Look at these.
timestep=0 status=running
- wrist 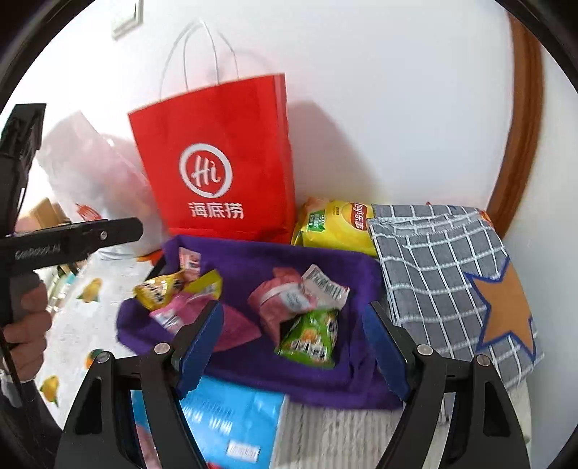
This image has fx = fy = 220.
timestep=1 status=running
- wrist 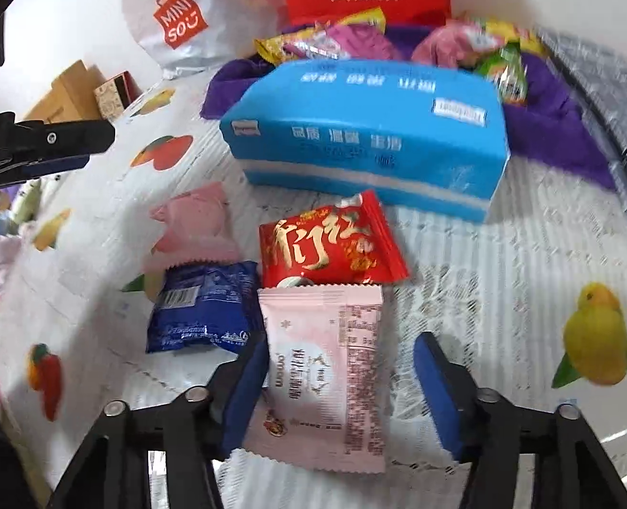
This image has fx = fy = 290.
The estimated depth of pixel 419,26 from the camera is 0.275m.
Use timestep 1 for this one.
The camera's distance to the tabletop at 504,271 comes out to 0.129m.
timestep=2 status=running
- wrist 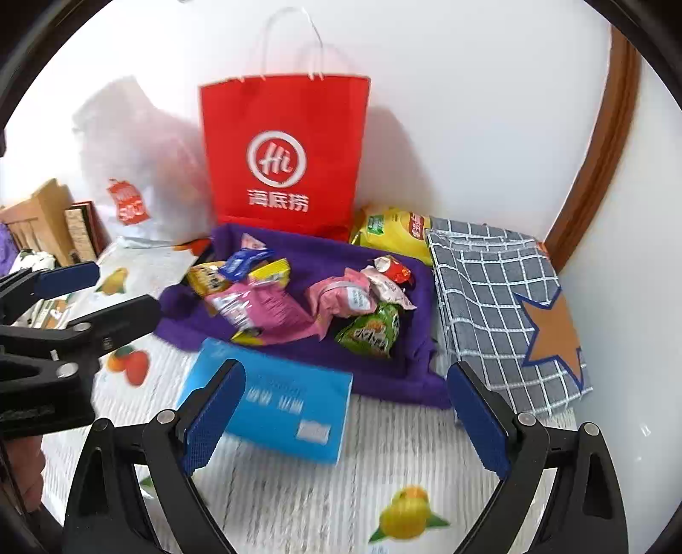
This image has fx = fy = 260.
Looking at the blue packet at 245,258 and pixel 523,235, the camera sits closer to the blue packet at 245,258.
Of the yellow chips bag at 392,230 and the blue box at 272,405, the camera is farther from the yellow chips bag.
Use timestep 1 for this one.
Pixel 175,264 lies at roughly 0.147m from the camera.
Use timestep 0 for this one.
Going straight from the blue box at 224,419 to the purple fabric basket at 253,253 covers 0.246m.
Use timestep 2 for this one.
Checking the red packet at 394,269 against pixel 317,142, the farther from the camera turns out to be the red packet at 394,269.
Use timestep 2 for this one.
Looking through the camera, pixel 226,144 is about 0.297m away.
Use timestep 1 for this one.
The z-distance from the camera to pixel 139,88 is 0.639m.
